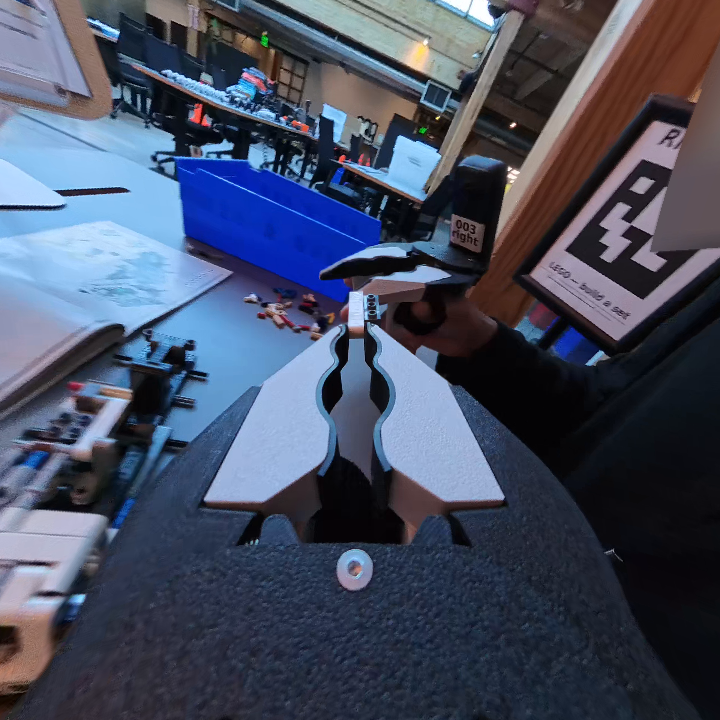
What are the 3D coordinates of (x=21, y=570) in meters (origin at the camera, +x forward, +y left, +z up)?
(0.098, 0.110, -0.068)

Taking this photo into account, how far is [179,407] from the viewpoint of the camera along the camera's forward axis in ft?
0.773

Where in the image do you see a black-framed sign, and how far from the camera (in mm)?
[623, 241], 480 mm

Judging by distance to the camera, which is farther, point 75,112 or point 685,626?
point 75,112

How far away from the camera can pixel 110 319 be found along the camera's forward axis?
249 millimetres

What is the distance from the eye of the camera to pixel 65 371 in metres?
0.218

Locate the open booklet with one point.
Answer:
(97, 269)

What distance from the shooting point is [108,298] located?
11.39 inches

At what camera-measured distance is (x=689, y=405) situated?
227 mm

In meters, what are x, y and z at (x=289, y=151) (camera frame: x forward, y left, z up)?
(4.644, 1.087, 3.203)

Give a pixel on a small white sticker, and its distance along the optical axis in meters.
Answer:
(465,233), 0.303 meters

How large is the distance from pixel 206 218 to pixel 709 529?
1.951 feet

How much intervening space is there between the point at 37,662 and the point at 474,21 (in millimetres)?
7594

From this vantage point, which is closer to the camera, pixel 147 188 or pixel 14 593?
pixel 14 593

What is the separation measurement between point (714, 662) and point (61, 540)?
30.8 centimetres

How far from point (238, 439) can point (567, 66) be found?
7.249 meters

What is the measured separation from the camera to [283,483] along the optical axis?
67mm

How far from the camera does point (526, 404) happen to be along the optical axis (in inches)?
14.20

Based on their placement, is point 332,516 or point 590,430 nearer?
point 332,516

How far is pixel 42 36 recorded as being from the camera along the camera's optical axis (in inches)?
12.69
